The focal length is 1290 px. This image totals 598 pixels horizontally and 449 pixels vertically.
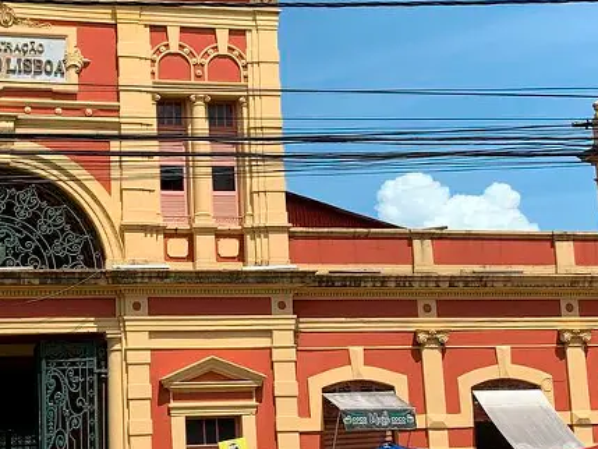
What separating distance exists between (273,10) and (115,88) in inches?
133

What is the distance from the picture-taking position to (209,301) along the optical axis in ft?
71.0

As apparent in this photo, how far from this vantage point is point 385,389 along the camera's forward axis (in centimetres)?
2302

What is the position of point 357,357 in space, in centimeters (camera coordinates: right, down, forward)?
(99, 230, 2288)

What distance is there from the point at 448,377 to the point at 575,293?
3.01 m

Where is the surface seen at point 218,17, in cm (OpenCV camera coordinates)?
(-141, -361, 2243)

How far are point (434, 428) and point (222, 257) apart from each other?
4.80 m

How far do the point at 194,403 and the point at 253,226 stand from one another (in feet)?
10.2

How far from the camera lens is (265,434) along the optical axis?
21.7 meters

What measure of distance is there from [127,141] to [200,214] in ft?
5.81

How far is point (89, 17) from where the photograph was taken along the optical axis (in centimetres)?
2162

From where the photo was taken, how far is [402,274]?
23062 millimetres

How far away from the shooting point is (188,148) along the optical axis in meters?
22.1

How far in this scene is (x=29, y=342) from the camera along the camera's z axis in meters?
22.0

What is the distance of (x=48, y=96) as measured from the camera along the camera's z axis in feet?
69.4

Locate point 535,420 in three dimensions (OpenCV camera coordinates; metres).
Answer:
(4.09, 3.40, 23.35)

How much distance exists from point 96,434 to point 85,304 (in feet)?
6.87

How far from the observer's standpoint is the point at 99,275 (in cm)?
2083
